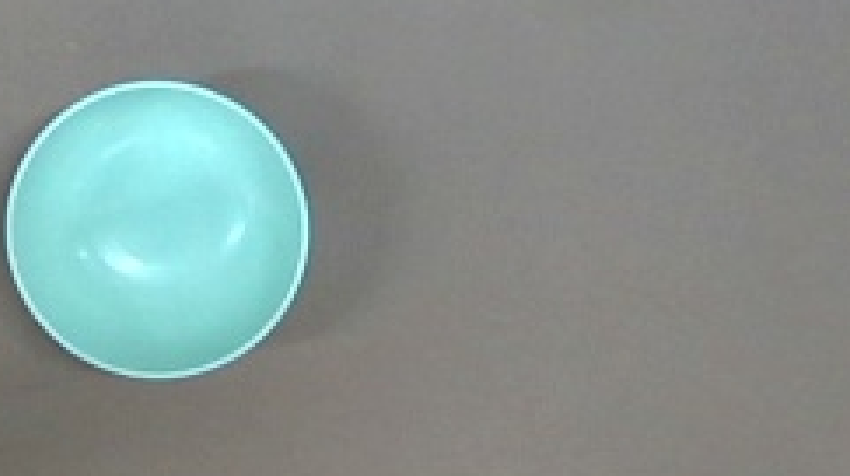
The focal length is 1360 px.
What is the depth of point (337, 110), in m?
0.643
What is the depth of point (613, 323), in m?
0.653
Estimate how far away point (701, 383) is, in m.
0.657
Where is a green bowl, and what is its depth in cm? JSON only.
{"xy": [162, 229], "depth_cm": 63.9}
